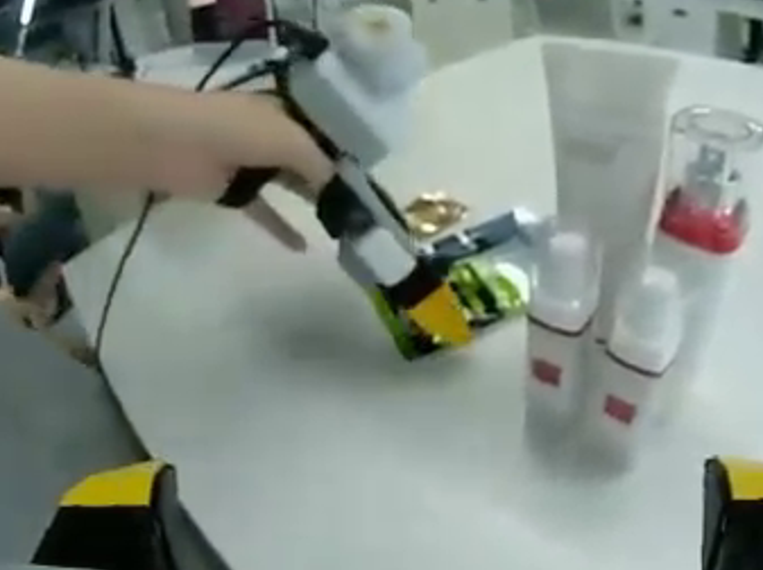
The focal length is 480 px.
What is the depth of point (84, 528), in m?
0.063
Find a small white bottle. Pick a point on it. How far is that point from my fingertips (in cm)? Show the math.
Where the fingertips would meet: at (480, 453), depth ~ 12.8 cm
Small white bottle: at (567, 268), depth ~ 19.3 cm
Ahead = object depth - fingertip depth = 19.3 - 12.8 = 6.5 cm
Right of the fingertips ~ 4.1 cm
Down from the fingertips ~ -5.1 cm
Distance = sqrt(ahead**2 + right**2 + down**2) = sqrt(6.5**2 + 4.1**2 + (-5.1)**2) = 9.2 cm
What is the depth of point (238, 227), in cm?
49.1
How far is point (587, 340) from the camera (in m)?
0.211
